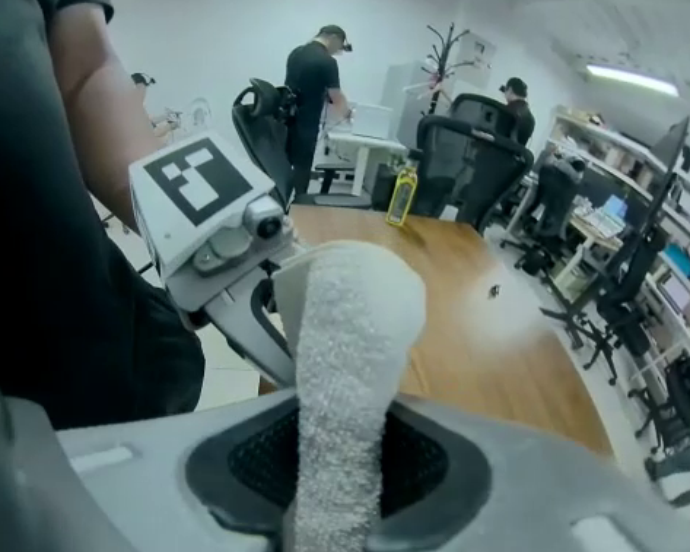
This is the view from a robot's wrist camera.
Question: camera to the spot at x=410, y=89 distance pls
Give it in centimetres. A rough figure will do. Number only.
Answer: 127

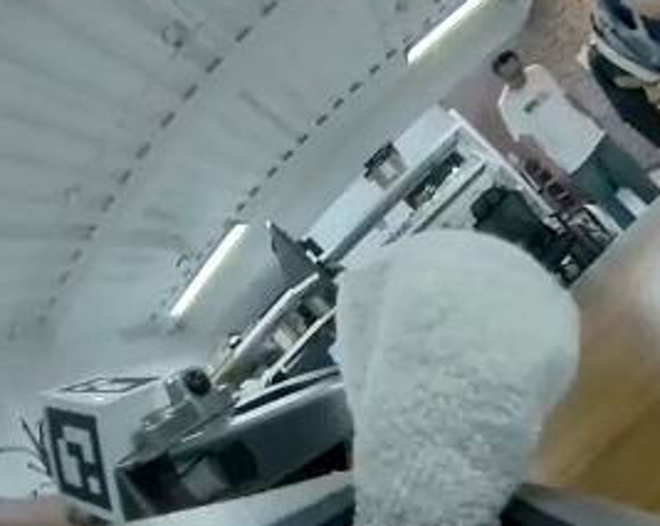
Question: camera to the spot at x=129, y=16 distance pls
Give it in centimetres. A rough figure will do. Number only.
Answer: 173

